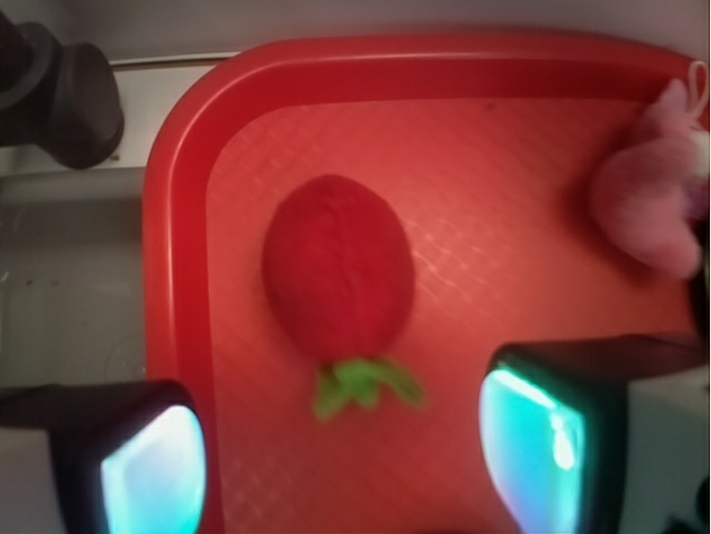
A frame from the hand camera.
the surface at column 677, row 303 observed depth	13.0cm
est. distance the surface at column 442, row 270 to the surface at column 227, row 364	8.5cm
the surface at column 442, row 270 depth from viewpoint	13.3cm
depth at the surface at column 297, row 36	13.9cm
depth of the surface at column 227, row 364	13.0cm
